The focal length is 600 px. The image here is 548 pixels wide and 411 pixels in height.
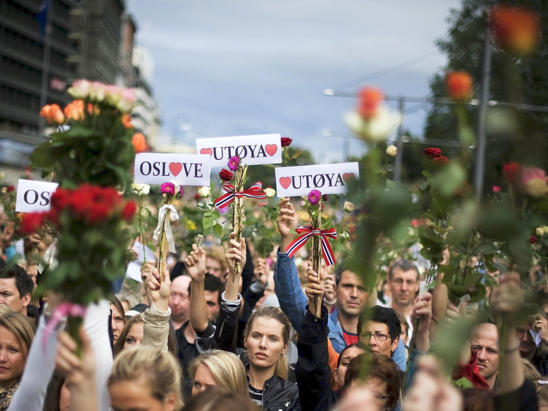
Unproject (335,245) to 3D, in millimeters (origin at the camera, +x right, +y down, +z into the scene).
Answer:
(596, 391, 5838)

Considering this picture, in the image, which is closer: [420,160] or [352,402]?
[352,402]

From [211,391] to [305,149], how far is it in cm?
264

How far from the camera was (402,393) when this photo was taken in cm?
301

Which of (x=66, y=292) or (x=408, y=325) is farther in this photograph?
(x=408, y=325)

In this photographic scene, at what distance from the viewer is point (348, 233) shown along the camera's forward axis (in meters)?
5.26

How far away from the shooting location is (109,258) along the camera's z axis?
4.95ft

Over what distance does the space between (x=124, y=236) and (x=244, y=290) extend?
333 centimetres

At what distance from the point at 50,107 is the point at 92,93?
33.8 inches

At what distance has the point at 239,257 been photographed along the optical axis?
3619mm

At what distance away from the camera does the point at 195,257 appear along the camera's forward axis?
3.73m

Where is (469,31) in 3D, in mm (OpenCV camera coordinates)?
(1874, -1664, 5759)

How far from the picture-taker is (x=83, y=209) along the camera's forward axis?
4.66 ft

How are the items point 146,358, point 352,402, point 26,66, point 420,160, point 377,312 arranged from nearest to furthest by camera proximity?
point 352,402 < point 146,358 < point 420,160 < point 377,312 < point 26,66

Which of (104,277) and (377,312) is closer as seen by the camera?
(104,277)

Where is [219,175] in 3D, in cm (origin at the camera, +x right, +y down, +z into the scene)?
(-35, -19, 385)

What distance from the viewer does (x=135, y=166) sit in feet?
13.0

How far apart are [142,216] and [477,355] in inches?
140

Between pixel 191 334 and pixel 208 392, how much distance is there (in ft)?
8.05

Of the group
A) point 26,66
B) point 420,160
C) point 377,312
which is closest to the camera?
point 420,160

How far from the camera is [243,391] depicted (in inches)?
118

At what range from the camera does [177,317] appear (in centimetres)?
487

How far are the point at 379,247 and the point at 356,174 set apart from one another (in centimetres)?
215
